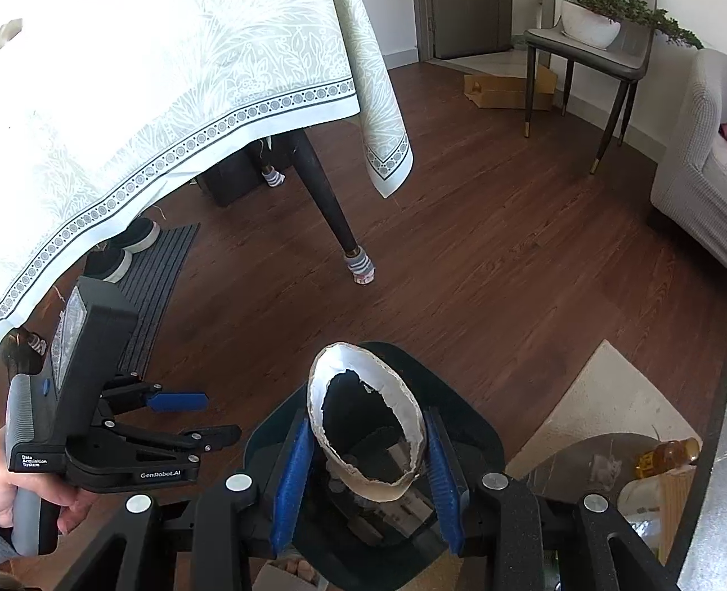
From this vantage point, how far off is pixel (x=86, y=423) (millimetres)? around 130 millimetres
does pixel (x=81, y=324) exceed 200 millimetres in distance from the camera no
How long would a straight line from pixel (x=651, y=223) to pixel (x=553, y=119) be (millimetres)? around 697 millimetres
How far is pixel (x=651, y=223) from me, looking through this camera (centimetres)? around 80.2 centimetres
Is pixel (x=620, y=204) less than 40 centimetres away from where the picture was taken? no
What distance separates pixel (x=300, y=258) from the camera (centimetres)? around 86.1 centimetres
